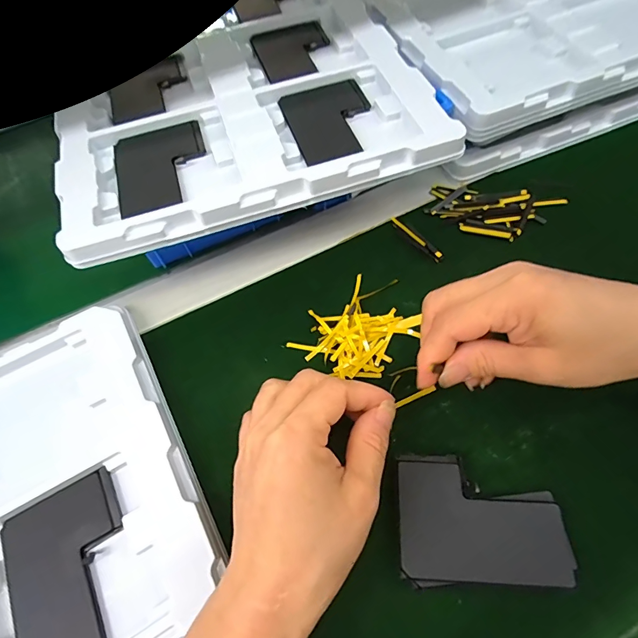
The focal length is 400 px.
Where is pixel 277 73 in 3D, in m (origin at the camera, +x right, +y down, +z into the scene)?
(-0.035, -0.207, 0.340)

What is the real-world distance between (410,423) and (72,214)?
0.852ft

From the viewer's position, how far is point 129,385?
0.270 m

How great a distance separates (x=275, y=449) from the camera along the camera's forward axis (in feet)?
0.604

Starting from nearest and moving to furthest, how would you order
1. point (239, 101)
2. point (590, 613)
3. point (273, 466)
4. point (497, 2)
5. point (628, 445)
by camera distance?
1. point (273, 466)
2. point (590, 613)
3. point (628, 445)
4. point (239, 101)
5. point (497, 2)

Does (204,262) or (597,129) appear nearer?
(204,262)

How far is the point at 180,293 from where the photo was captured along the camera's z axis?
0.323 m

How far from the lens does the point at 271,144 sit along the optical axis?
0.284 m

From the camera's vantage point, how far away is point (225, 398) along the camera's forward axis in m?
0.278

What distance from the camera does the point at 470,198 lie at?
0.349 m

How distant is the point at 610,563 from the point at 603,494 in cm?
3.6

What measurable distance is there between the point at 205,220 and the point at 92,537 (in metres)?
0.202

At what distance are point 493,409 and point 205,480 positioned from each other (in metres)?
0.191

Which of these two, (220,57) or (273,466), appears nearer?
(273,466)

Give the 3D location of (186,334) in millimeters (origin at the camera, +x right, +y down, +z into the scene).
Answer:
(-101, 12, 306)

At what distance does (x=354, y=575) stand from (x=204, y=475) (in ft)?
0.352

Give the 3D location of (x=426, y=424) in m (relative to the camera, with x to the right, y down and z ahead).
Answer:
(0.071, 0.069, 0.263)

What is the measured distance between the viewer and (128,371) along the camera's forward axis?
274 mm

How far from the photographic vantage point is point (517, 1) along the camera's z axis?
38.8cm

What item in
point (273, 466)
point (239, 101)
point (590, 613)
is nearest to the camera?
point (273, 466)

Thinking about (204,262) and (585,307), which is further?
(204,262)

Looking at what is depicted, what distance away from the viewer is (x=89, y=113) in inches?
12.36

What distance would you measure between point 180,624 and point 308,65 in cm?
40.3
